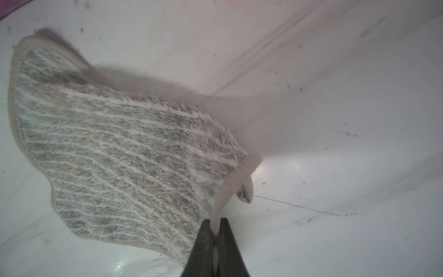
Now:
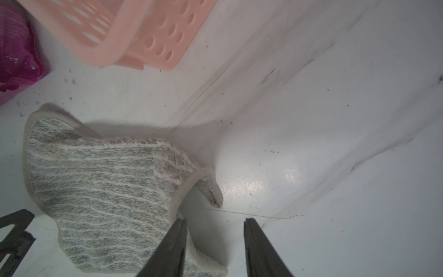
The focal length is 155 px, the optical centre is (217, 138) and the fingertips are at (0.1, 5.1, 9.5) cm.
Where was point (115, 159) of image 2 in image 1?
[134, 120]
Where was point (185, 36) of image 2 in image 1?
out of view
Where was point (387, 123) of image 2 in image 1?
out of view
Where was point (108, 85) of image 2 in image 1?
[136, 15]
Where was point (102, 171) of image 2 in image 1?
[112, 132]
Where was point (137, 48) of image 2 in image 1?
out of view
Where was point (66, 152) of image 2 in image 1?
[70, 98]
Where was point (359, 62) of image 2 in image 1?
out of view
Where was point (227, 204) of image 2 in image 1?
[271, 191]
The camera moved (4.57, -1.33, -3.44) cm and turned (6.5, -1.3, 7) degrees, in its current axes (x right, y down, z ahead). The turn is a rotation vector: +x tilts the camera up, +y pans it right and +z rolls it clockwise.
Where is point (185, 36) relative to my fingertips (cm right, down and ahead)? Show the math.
Match in image 1: out of view, so can't triangulate
Depth by eye ≈ 12.5 cm
Right of the camera ≈ -2.6 cm
Down from the camera ≈ -7.7 cm
Offset = (right, down, depth) − fingertips = (-2.6, -7.7, 12.5) − (0.1, 5.1, 9.5) = (-2.7, -12.8, 3.0) cm
If I closed now, would that point be between the fingertips? no
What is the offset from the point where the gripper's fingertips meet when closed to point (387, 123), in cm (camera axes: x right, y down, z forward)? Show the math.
Match in image 1: out of view, so can't triangulate
Depth by eye ≈ 12.6 cm
Right of the camera = (x − centre x) × depth ÷ focal length = (387 − 217) × 12.6 ÷ 155 = 13.8 cm
Down from the camera = (y − centre y) × depth ÷ focal length = (123 − 138) × 12.6 ÷ 155 = -1.2 cm
Offset = (right, down, depth) − fingertips = (13.8, -1.2, 12.6) − (0.1, 5.1, 9.5) = (13.7, -6.3, 3.1) cm
If I closed now, would that point be between the fingertips? no
